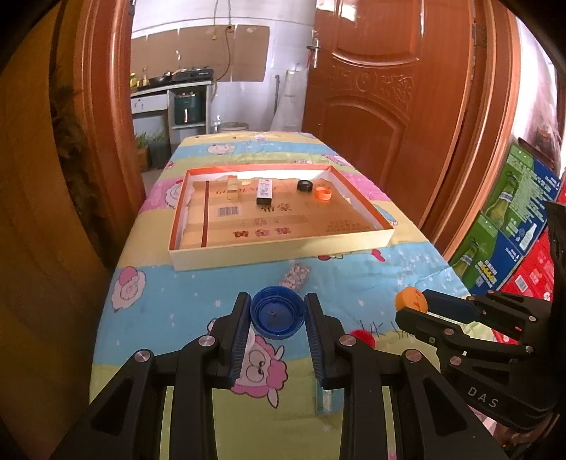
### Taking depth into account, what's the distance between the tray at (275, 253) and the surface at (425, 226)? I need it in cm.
68.2

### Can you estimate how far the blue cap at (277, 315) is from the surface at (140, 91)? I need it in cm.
191.6

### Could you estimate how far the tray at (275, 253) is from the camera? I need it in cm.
25.4

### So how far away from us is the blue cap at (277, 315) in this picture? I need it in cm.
11.1

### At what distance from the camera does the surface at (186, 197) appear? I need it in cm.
34.5

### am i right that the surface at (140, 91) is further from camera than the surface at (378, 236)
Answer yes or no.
Yes

